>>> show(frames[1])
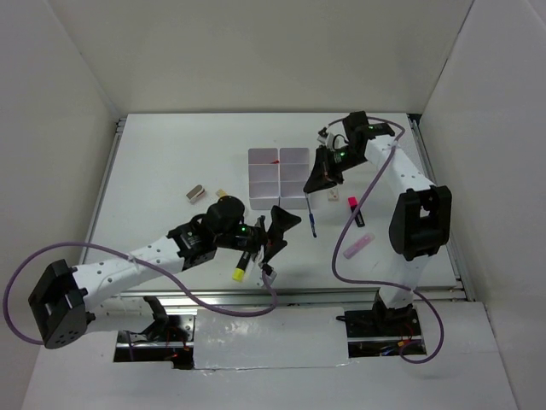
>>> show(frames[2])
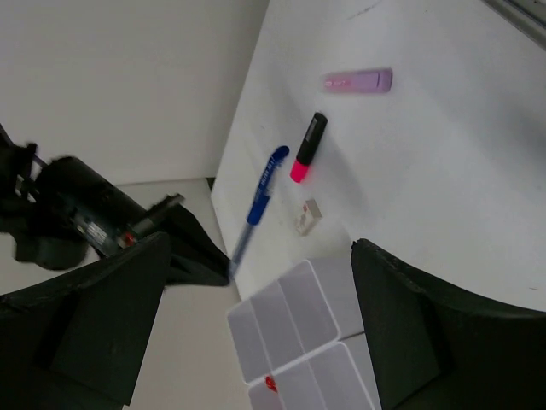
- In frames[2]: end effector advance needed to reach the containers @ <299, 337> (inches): 1.7
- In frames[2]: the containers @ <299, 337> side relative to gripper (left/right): right
